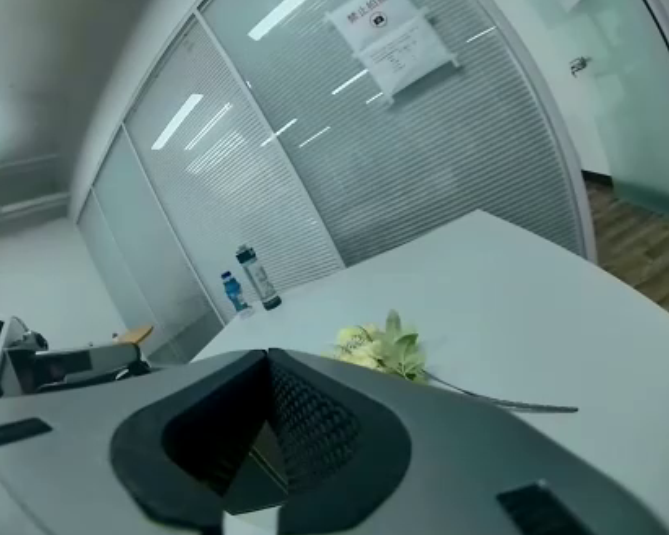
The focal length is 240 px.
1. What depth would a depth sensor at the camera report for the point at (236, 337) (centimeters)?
About 77.3 cm.
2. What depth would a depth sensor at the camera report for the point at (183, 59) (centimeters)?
About 98.8 cm.
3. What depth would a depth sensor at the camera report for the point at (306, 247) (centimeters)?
About 128.2 cm.
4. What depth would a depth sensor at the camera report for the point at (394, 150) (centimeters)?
About 98.3 cm.
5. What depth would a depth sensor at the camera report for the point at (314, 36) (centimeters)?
About 82.4 cm.
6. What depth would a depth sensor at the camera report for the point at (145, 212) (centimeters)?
About 160.9 cm.
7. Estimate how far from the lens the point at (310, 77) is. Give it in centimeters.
About 91.7 cm from the camera.
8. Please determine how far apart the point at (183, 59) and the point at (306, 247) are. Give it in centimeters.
The distance is about 142.4 cm.
